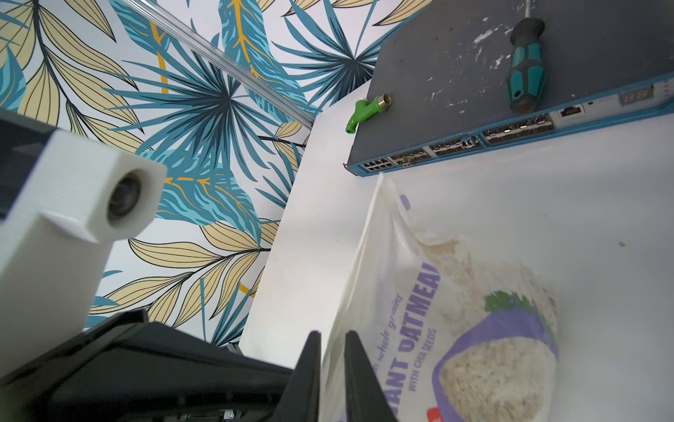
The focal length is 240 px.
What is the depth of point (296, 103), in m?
0.818
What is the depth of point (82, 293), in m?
0.095
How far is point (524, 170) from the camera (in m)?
0.252
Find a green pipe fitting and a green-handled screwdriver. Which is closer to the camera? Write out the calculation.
Green pipe fitting: pixel (366, 109), depth ≈ 43.5 cm
Green-handled screwdriver: pixel (525, 81), depth ≈ 21.1 cm
Depths: 21.1 < 43.5
Closer: green-handled screwdriver
